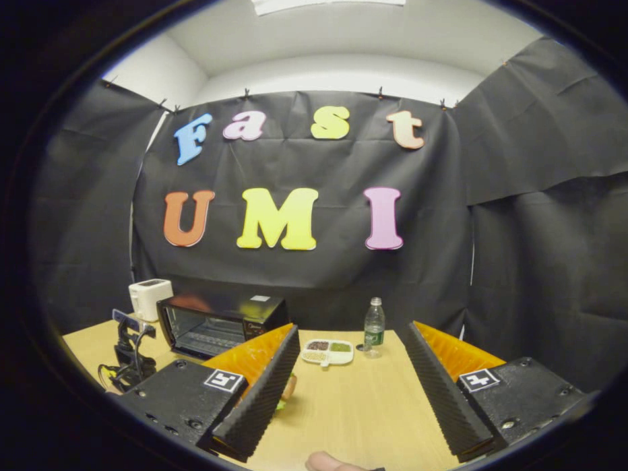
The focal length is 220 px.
**closer to camera: the small divided dish located at x=327, y=352 or the point at x=418, y=270? Return JSON.**
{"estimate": "small divided dish located at x=327, y=352"}

**Work out how far the point at x=534, y=257 is from the camera's viewpoint. Measure in m. Return JSON.**
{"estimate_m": 0.419}

**Which one is farther, camera-wise: the point at x=170, y=181 or the oven located at x=214, y=325? Return JSON.**
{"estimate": "point at x=170, y=181"}

